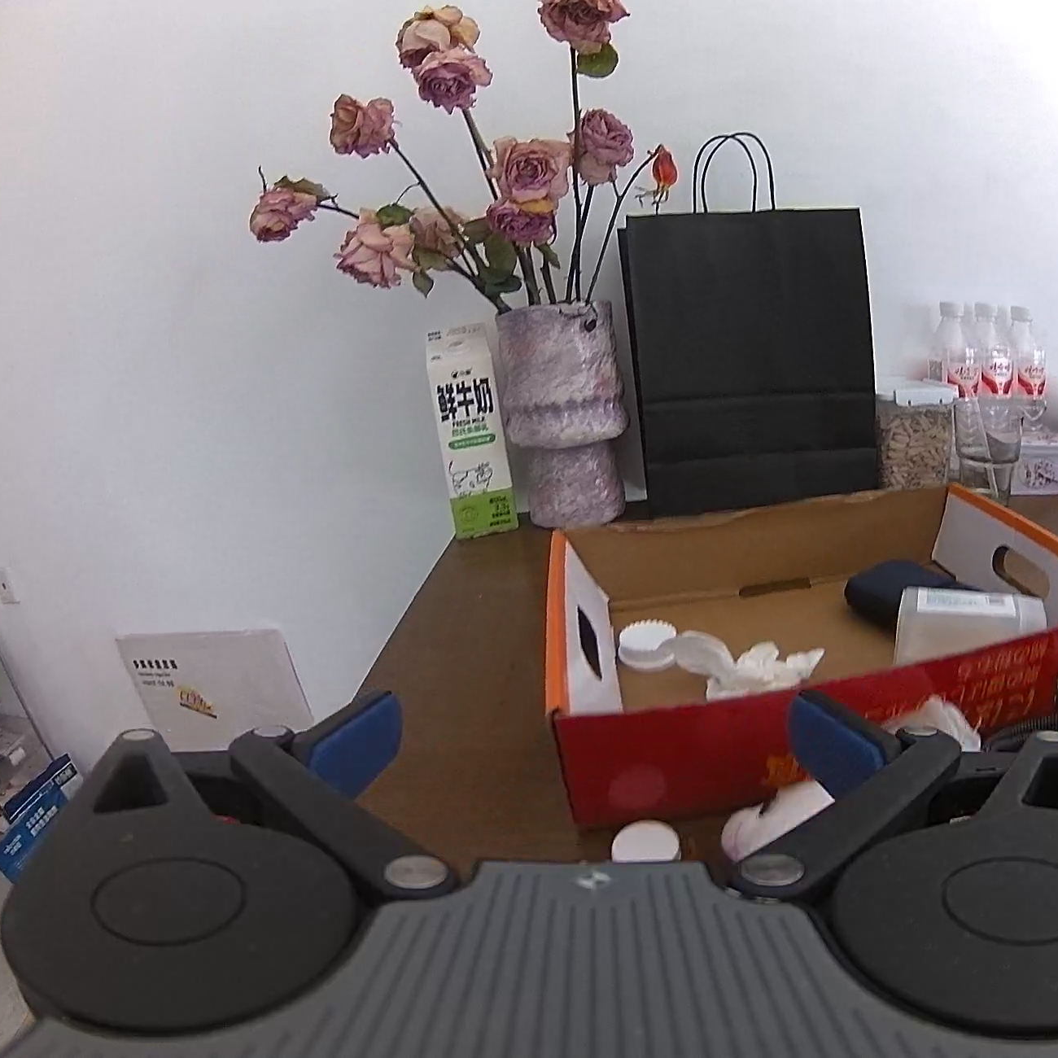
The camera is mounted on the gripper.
**Question:** Which is the far one, the small white cap located at x=643, y=842 or the box located at x=462, y=380?
**Answer:** the box

**Question:** Not the length, the width: how wide is the box located at x=462, y=380?
**Answer:** 6.9 centimetres

**Question:** What's the span of the box located at x=462, y=380 along its longest direction?
**Answer:** 23.1 centimetres

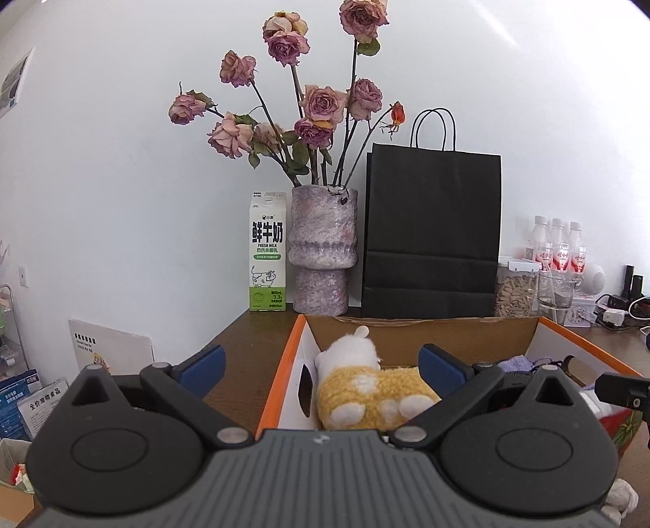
**Question:** Which is the far one, the yellow plush toy located at x=357, y=394 or the cardboard box located at x=492, y=340?
**Answer:** the cardboard box

**Question:** Not the length, the width: how wide is the milk carton located at x=267, y=265?
**Answer:** 6.9 centimetres

**Question:** What's the span of the milk carton located at x=267, y=265 along its longest direction?
**Answer:** 23.0 centimetres

